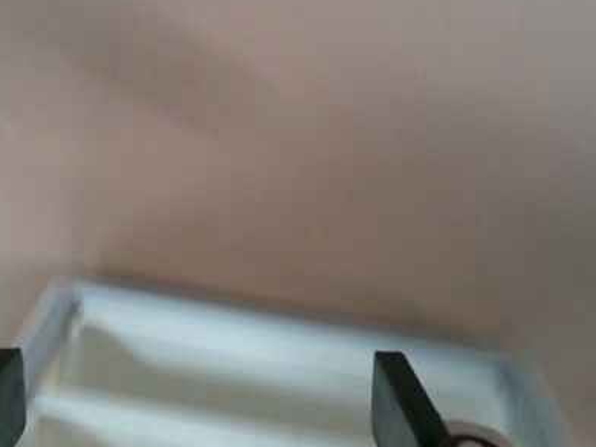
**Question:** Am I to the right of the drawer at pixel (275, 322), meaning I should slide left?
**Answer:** No.

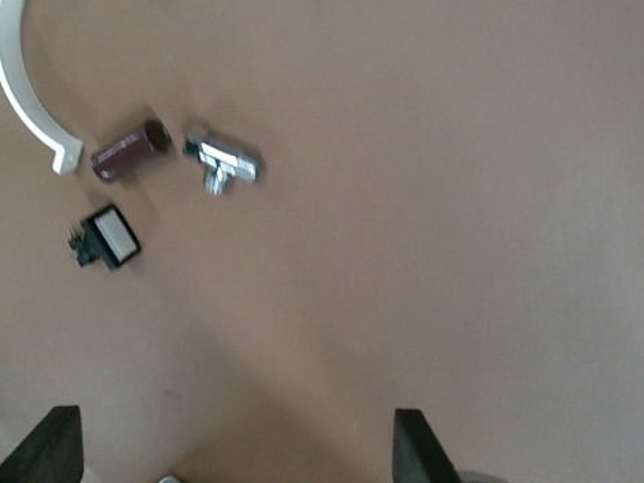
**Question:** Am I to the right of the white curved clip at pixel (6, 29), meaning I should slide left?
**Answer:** Yes.

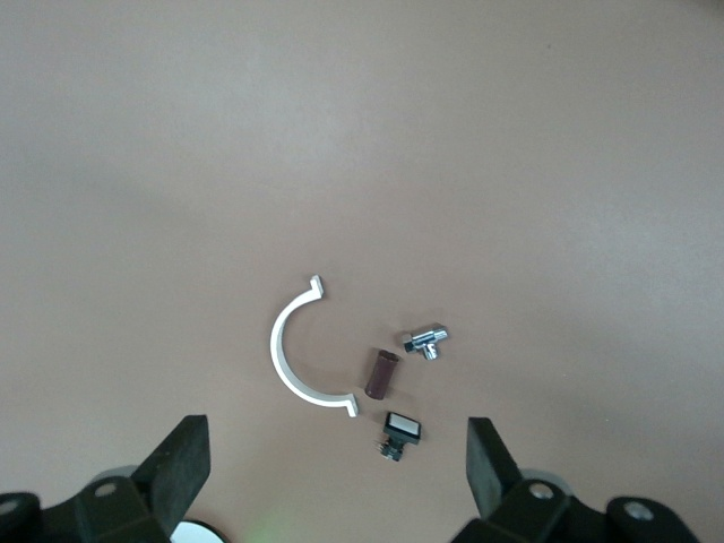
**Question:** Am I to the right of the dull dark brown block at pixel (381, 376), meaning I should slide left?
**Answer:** No.

